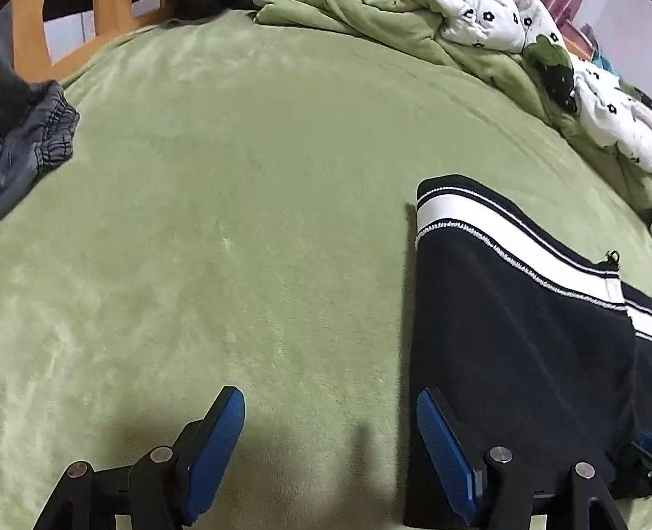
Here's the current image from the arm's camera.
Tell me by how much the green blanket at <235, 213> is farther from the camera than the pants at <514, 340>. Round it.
0.05 meters

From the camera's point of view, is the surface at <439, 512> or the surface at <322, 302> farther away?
The surface at <322, 302>

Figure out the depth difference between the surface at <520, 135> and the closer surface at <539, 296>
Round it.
0.25 meters

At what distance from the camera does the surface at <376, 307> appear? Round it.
0.20 meters

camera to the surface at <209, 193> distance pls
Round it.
0.23 meters

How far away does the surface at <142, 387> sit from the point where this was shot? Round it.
0.14 meters

